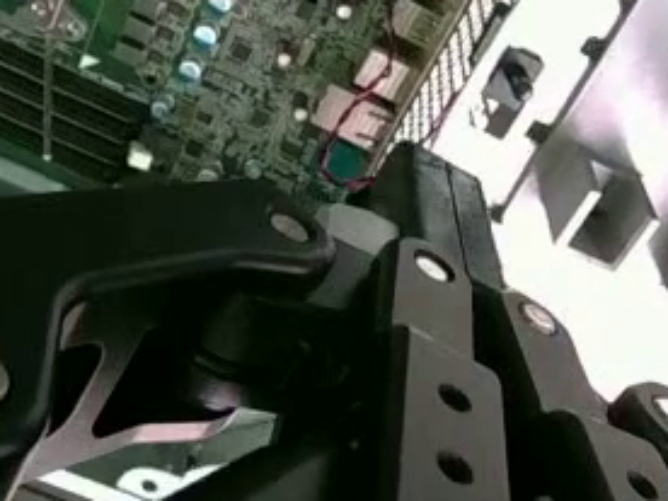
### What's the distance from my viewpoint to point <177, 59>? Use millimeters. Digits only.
358

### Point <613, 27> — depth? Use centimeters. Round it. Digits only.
36

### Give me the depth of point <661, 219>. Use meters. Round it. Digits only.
0.40

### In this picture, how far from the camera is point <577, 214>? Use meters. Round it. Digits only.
0.35

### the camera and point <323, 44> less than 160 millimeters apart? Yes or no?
no

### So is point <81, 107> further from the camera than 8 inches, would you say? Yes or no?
yes

